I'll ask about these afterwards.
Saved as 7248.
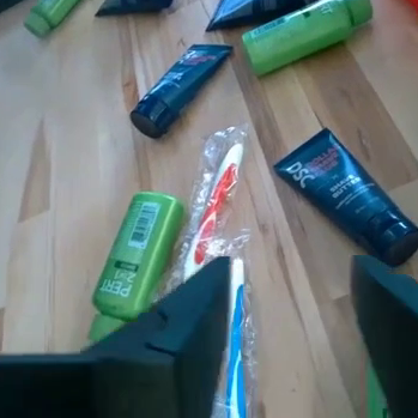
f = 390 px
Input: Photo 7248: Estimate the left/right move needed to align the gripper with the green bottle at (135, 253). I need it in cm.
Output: Left 8.7 cm
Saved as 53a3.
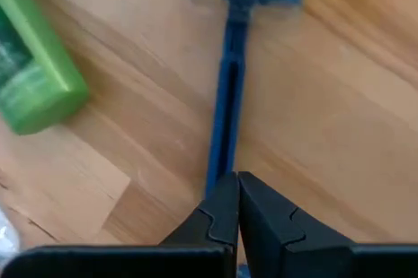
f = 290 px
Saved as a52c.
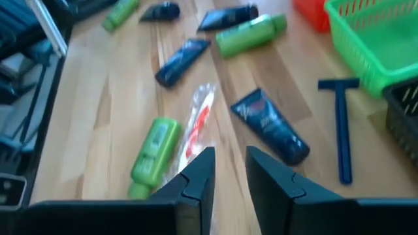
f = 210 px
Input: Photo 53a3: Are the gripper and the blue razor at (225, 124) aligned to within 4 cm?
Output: Yep
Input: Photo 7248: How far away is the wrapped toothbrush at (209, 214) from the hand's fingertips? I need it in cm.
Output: About 14.8 cm
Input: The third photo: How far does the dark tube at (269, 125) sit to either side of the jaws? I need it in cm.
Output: Right 4.5 cm
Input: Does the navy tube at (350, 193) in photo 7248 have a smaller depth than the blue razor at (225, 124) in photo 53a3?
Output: Nope
